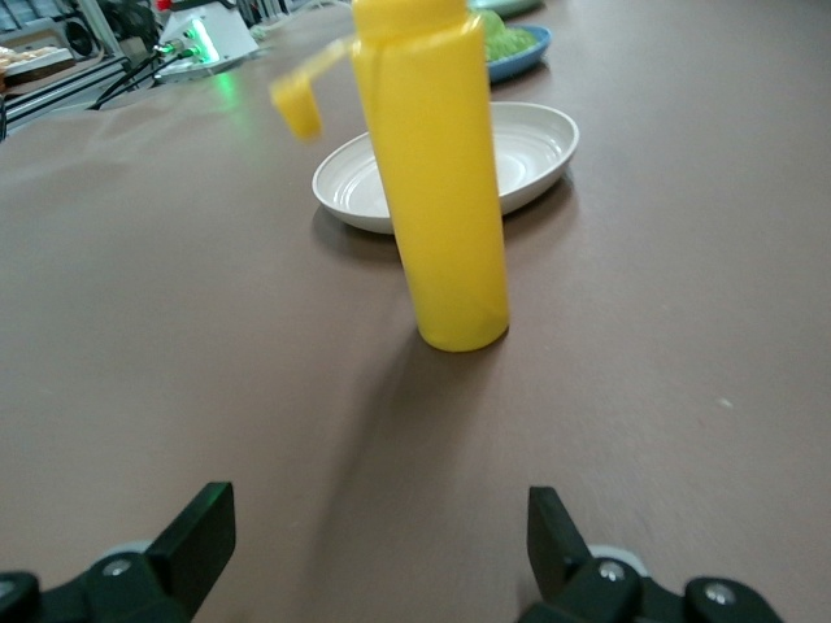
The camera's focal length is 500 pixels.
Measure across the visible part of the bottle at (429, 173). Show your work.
Physical size: about 4.4 cm
Endpoints: (381, 178), (495, 167)
Size in pixels = sqrt((495 - 381)^2 + (178 - 167)^2) = 115 px
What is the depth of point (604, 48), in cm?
60.3
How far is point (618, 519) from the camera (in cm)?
16.4
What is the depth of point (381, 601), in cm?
15.9
